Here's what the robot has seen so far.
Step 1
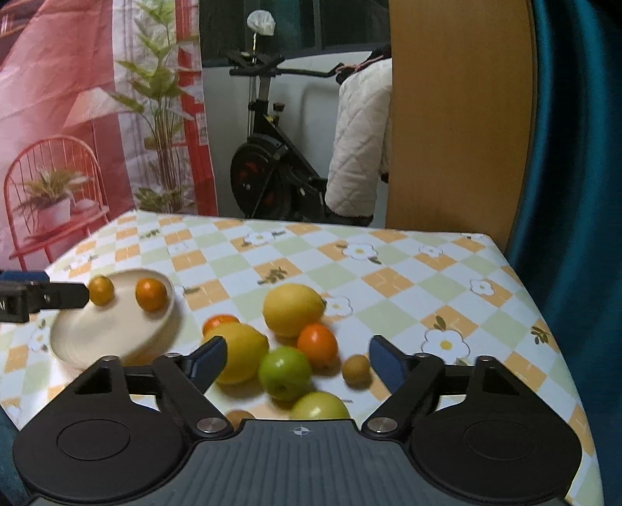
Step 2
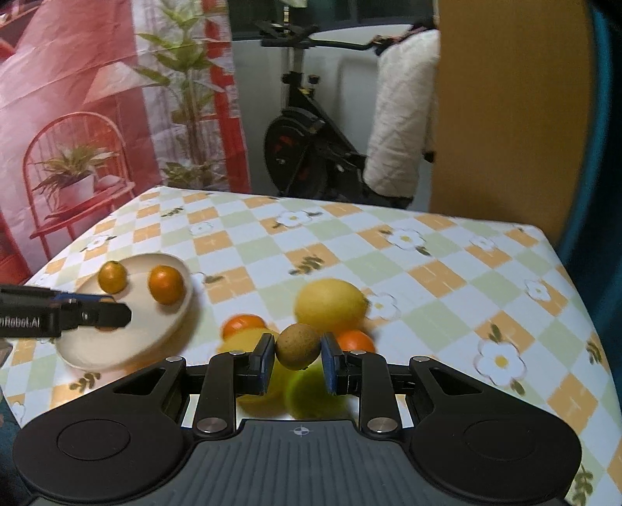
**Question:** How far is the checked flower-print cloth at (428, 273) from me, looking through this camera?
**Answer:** 32.7 centimetres

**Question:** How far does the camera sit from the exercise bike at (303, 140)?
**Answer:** 119.8 centimetres

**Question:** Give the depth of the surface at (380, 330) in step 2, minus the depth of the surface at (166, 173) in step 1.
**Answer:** -80.7 centimetres

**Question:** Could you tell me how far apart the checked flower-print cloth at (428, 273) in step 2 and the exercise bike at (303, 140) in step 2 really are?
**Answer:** 105.9 centimetres

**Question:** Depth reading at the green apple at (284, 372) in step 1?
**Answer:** 22.8 centimetres

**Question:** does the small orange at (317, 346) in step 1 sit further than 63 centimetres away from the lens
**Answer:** no

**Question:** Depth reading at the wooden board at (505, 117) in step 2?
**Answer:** 36.5 centimetres

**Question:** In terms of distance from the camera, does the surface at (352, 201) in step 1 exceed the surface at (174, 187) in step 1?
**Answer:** no

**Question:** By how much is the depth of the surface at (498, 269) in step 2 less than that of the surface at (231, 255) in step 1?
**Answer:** 15.6 centimetres

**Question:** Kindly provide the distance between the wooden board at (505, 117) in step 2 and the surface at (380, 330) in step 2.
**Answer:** 45.5 centimetres

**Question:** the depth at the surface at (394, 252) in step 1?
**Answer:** 45.7 centimetres

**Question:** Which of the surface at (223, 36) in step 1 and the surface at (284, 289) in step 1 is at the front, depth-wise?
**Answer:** the surface at (284, 289) in step 1

